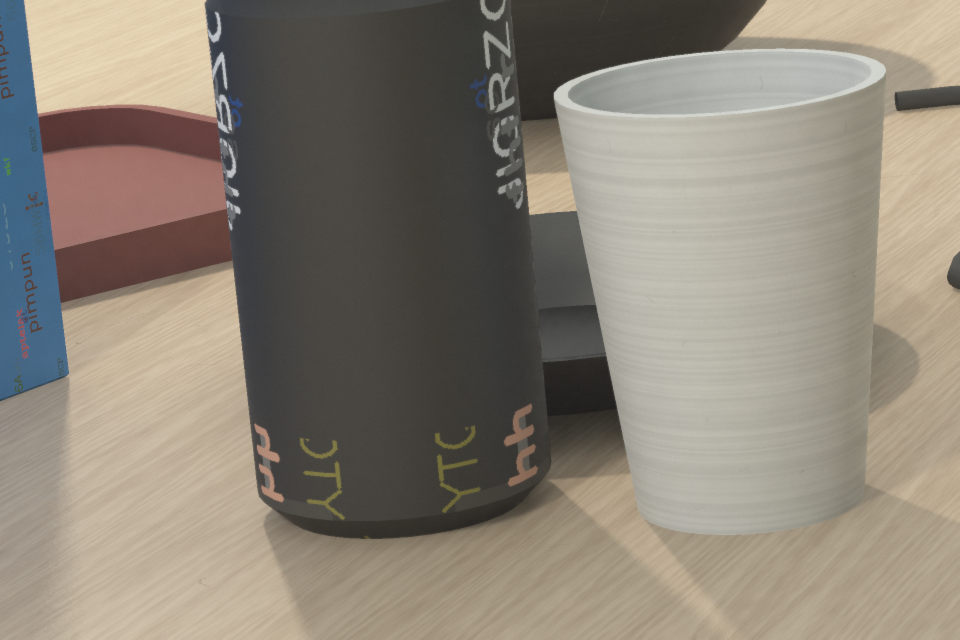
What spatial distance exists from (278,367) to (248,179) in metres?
0.04

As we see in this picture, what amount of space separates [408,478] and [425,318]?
35 millimetres

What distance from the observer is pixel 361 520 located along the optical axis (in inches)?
32.69

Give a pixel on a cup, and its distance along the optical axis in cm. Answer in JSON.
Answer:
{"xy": [734, 276], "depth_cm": 79.6}

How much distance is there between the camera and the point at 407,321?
2.686 ft

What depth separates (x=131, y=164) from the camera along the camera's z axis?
1.24 metres

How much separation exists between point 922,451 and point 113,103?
556mm

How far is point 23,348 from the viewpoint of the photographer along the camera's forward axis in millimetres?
982

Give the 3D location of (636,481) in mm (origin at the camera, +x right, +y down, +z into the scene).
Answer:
(34, 35, 832)

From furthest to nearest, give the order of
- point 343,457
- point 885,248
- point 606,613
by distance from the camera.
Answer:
point 885,248
point 343,457
point 606,613

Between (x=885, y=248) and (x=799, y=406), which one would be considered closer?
(x=799, y=406)

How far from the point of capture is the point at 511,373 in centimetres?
83.4

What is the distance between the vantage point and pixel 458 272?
0.82 metres

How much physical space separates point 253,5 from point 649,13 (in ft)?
1.38

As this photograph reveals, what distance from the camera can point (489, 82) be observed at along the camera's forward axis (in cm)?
82.0

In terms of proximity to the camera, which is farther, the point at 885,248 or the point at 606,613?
the point at 885,248

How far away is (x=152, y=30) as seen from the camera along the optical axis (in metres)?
1.50

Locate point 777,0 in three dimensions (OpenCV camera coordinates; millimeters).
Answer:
(111, -119, 1441)
